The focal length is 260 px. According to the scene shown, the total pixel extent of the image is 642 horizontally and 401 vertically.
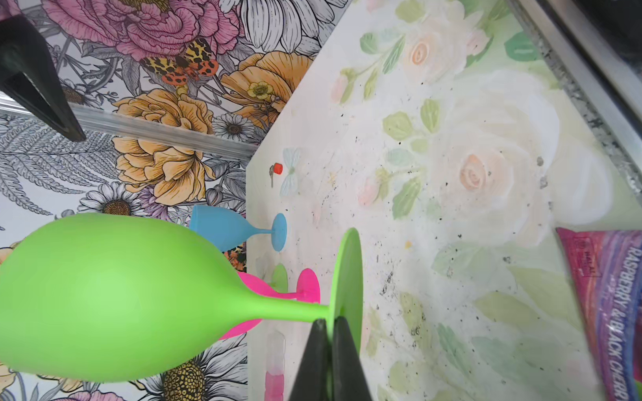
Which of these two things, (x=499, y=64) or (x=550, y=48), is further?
(x=499, y=64)

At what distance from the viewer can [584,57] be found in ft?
0.565

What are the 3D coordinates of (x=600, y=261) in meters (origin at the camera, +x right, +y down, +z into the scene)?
(0.155, 0.031, 0.142)

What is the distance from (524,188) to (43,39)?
14.70 inches

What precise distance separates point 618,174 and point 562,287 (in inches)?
2.97

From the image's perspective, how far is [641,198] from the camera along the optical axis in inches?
5.76

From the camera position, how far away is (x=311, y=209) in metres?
0.468

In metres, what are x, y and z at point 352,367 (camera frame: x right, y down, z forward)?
(0.008, 0.042, 0.073)

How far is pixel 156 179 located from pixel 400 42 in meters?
0.681

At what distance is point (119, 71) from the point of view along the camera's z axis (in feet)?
1.929

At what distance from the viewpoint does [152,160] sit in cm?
73.6

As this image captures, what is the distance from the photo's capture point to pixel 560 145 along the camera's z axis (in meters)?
0.180

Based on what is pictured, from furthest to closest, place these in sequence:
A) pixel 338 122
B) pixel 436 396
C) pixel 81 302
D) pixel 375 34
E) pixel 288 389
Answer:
pixel 288 389 > pixel 338 122 > pixel 375 34 > pixel 436 396 > pixel 81 302

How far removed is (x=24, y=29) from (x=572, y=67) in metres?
0.385

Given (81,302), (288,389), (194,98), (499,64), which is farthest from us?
(194,98)

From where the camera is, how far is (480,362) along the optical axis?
215 mm

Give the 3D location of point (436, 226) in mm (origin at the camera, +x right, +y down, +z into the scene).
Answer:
(114, 23, 258)

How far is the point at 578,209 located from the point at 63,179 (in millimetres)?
876

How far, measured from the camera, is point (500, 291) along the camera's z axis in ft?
0.676

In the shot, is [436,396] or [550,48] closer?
[550,48]

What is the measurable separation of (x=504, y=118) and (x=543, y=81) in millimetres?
34

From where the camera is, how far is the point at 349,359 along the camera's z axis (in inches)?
2.99

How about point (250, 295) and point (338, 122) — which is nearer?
point (250, 295)
